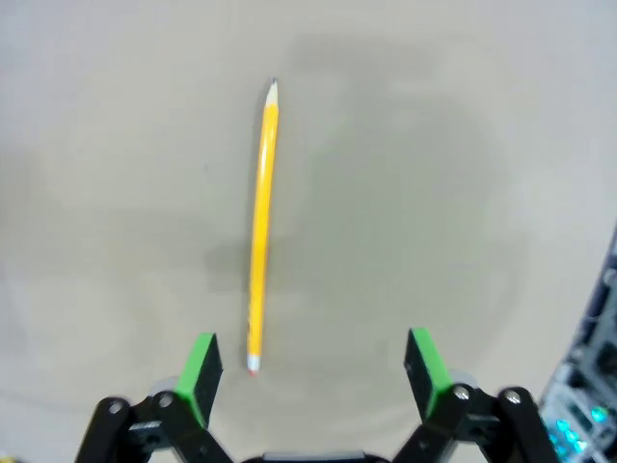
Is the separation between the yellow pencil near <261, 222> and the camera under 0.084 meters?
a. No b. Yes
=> a
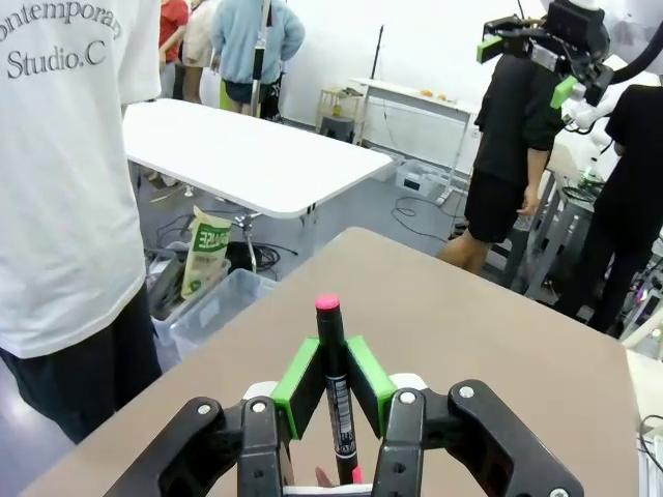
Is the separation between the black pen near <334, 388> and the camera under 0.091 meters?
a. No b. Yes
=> a
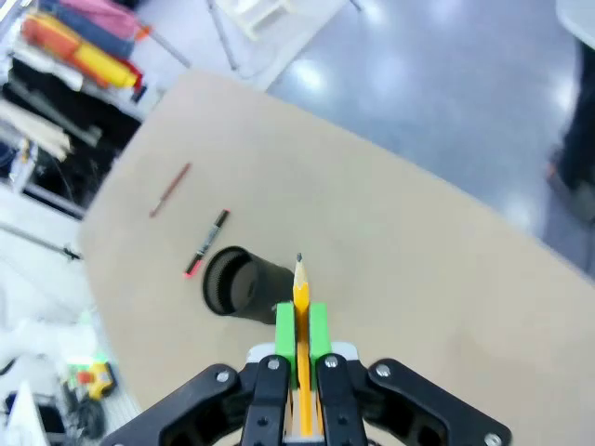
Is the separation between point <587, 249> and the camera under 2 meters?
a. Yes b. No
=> a
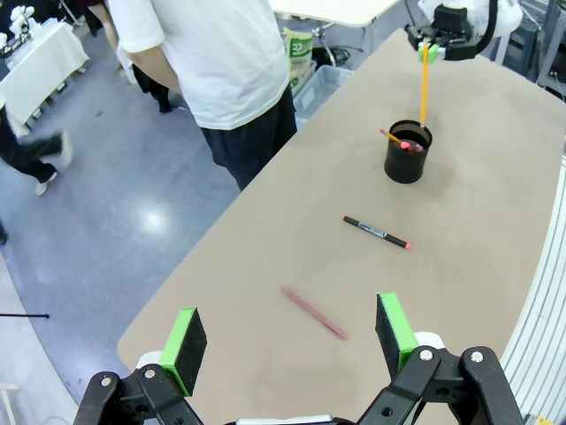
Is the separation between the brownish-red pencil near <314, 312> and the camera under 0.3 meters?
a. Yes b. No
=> b
